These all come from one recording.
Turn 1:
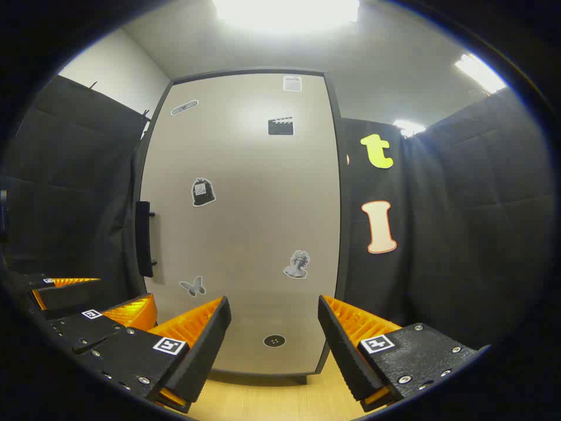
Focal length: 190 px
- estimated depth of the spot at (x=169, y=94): 31 centimeters
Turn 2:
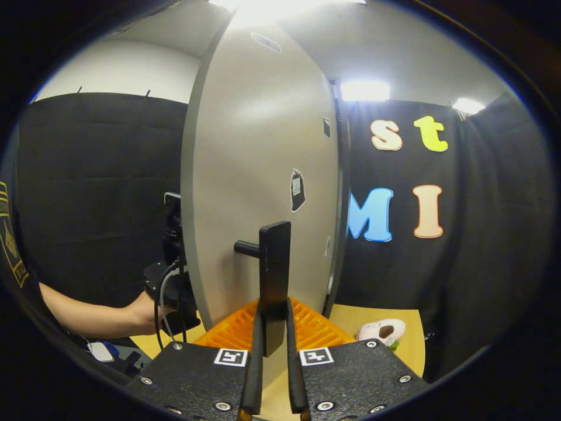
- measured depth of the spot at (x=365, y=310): 66 centimeters
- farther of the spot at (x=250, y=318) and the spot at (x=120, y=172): the spot at (x=120, y=172)
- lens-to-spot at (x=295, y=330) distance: 9 centimeters
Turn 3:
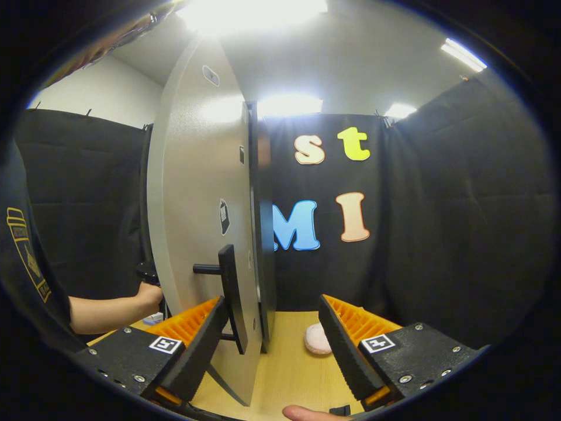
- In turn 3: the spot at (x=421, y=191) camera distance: 76 centimeters
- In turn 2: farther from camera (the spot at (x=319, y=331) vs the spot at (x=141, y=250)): the spot at (x=141, y=250)
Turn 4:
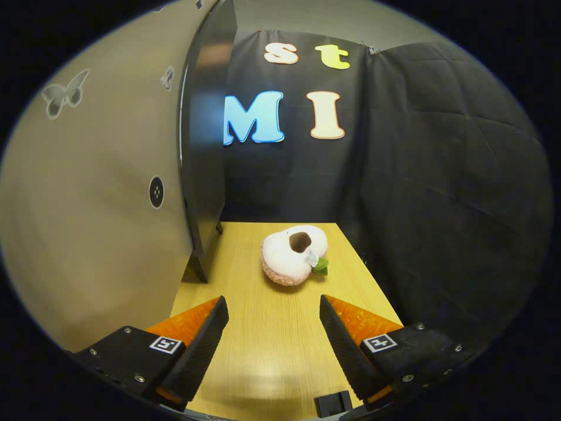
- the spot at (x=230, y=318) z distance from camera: 30 centimeters
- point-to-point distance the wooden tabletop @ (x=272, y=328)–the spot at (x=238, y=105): 88 centimeters
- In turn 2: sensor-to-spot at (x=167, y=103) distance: 75 centimeters
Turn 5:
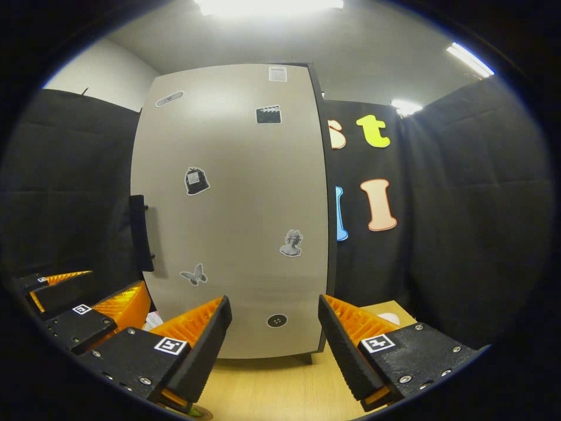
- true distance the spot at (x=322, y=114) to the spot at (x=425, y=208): 85 centimeters
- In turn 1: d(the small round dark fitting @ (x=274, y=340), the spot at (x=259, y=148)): 41 centimeters
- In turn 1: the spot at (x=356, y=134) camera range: 113 centimeters
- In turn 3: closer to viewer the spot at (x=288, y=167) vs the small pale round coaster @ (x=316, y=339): the small pale round coaster @ (x=316, y=339)
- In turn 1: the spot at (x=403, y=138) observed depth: 95 centimeters
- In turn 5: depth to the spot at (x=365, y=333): 8 centimeters
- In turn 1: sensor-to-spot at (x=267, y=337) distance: 28 centimeters
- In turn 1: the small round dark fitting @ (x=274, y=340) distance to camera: 28 centimeters
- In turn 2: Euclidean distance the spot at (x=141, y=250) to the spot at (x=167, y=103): 96 centimeters
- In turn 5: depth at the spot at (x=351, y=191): 88 centimeters
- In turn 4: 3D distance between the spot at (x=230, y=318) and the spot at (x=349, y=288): 29 centimeters
